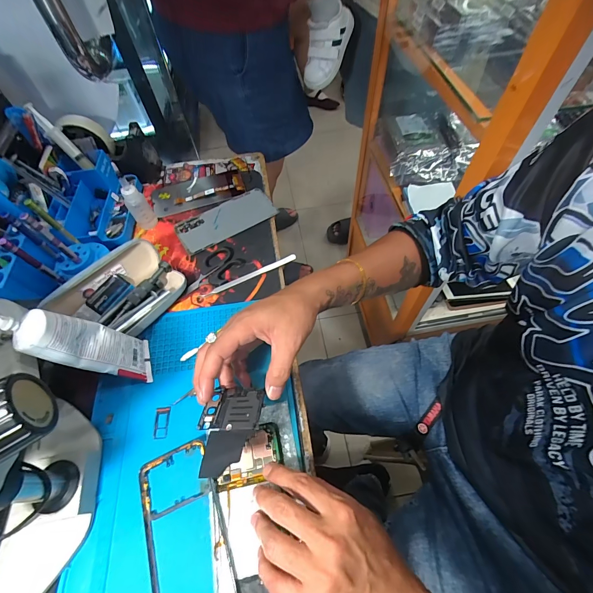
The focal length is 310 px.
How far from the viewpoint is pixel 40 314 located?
0.909 ft

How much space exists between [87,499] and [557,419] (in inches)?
17.87

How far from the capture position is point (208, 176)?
0.56 meters

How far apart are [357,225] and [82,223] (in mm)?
776

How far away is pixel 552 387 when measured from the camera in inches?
11.91

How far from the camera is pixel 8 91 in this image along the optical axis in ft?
1.69

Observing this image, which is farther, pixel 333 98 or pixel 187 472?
pixel 333 98

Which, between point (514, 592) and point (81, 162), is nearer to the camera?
point (514, 592)

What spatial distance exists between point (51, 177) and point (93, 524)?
457 millimetres

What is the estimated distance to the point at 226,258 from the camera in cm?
46.3

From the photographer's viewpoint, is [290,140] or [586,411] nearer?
[586,411]

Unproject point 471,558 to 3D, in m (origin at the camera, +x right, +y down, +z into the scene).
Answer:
(0.230, 0.344, 0.411)

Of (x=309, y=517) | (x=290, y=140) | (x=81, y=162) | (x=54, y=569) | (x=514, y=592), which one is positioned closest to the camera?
(x=309, y=517)

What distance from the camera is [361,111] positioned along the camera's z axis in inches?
41.87

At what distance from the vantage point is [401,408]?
510mm

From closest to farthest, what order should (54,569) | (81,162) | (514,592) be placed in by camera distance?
1. (54,569)
2. (514,592)
3. (81,162)

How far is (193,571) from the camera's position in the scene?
287 millimetres

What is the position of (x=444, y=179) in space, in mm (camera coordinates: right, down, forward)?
(334, -265, 707)

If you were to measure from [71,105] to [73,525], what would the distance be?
0.62 meters

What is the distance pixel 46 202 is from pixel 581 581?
74.4cm

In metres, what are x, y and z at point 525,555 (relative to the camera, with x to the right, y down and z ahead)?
(0.288, 0.326, 0.394)

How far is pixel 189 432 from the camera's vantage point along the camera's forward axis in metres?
0.34

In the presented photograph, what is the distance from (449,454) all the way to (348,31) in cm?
89.7
